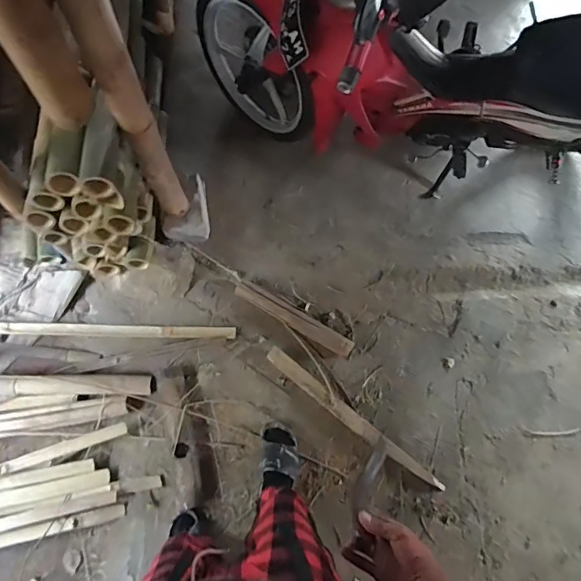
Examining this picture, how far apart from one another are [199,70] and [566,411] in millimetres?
1820

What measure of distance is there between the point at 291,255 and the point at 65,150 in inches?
31.48

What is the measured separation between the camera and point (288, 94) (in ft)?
4.99

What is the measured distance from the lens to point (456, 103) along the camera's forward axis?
1381mm

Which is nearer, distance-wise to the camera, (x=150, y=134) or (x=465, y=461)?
(x=150, y=134)

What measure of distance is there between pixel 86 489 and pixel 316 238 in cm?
109.3

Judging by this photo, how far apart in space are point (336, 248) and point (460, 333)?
51.9cm

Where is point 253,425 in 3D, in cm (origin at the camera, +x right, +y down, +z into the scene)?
(-12.1, 43.6, 151.3)

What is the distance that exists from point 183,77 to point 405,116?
92.8 centimetres

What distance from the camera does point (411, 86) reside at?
4.317 feet

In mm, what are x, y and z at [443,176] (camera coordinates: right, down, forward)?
(554, -414, 1702)

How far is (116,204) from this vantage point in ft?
3.48

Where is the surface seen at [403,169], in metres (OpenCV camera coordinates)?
(0.420, -0.450, 1.738)

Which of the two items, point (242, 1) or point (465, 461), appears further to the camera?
point (465, 461)

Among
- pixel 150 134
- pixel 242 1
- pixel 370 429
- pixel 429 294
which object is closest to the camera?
pixel 150 134

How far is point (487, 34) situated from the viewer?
190.3 centimetres

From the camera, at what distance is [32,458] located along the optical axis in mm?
1475

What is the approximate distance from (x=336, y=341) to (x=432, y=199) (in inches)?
24.98

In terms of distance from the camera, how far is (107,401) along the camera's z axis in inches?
58.16

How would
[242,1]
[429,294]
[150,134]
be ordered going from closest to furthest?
[150,134], [242,1], [429,294]

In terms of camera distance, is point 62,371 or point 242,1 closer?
point 242,1

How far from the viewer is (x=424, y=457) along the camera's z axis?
1.48 meters

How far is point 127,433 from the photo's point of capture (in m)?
1.49
